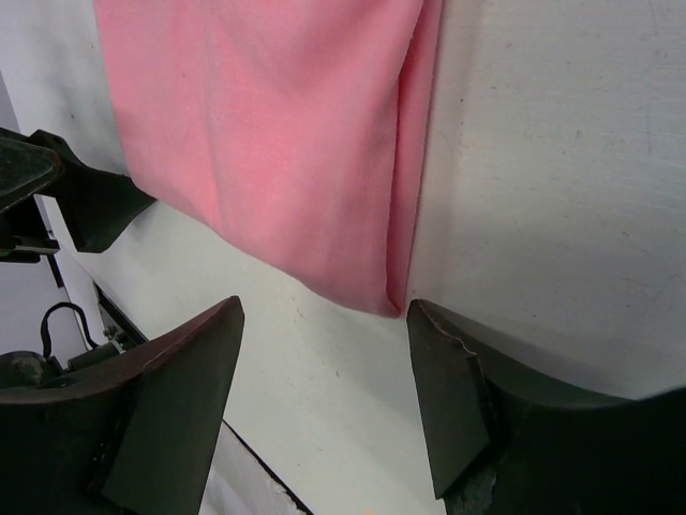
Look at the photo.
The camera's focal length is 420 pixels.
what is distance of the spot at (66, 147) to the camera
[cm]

The spot at (66, 147) sits about 32.2 cm away.

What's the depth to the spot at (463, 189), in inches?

The depth is 4.7 in.

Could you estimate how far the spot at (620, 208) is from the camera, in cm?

Maybe 9.5 cm.

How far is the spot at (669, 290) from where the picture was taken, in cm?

Looks like 9.3 cm.

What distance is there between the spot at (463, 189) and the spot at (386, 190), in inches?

About 0.9 in, straight-line.

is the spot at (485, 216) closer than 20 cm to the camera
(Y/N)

Y

